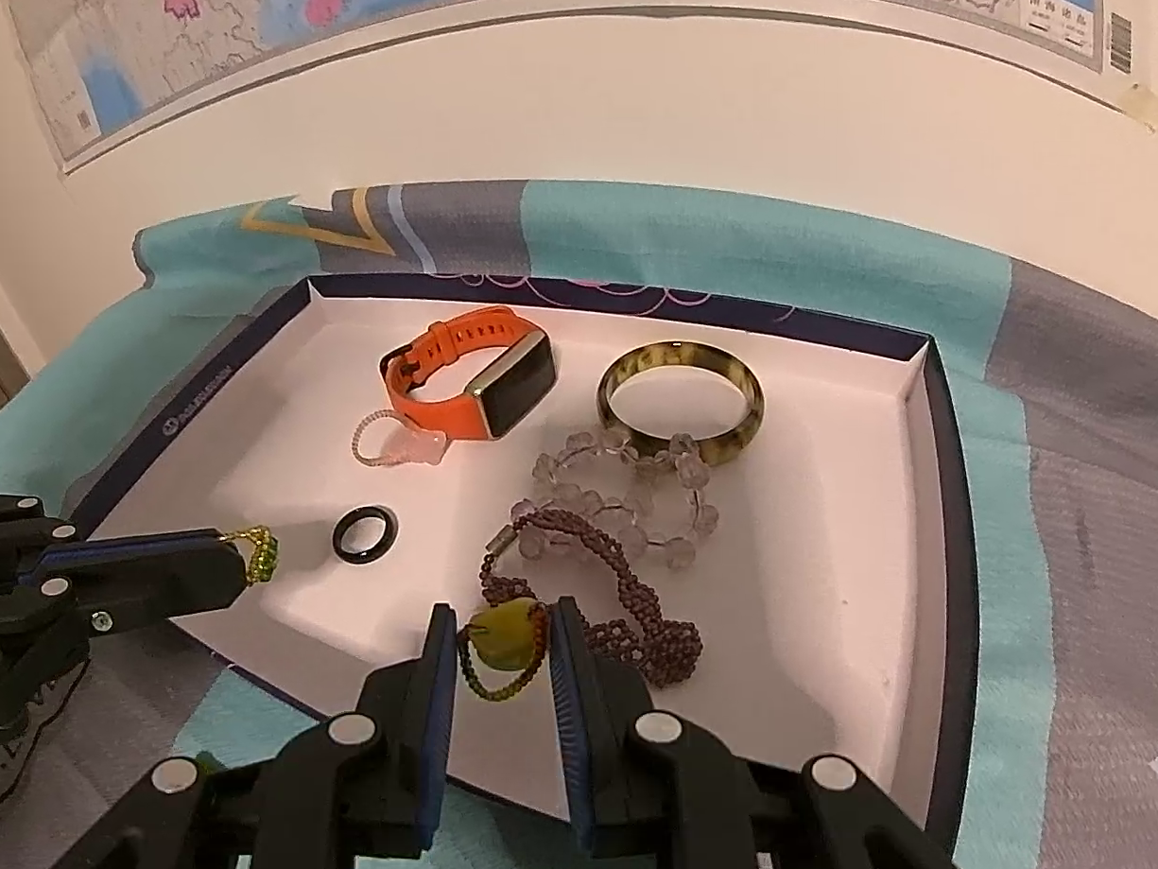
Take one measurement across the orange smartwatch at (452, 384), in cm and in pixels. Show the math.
Real span ≈ 6.3 cm
Opposite edges: (391, 404), (551, 353)
Span in pixels = √((551 − 391)² + (404 − 353)²) = 168 px
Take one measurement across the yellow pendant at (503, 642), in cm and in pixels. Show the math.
Real span ≈ 1.5 cm
Opposite edges: (503, 603), (503, 670)
Span in pixels = 670 − 603 = 67 px
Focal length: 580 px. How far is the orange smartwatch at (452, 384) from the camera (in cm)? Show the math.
Distance = focal length × real span ÷ span in pixels = 580 × 6.3 ÷ 168 = 21.8 cm
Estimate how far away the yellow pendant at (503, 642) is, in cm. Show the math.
Distance = focal length × real span ÷ span in pixels = 580 × 1.5 ÷ 67 = 13.0 cm
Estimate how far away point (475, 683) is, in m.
0.122
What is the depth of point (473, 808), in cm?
12.9
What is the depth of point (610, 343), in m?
0.233
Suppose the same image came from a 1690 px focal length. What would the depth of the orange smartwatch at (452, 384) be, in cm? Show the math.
Distance = focal length × real span ÷ span in pixels = 1690 × 6.3 ÷ 168 = 63.4 cm
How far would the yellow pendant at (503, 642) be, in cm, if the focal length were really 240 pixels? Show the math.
Distance = focal length × real span ÷ span in pixels = 240 × 1.5 ÷ 67 = 5.4 cm
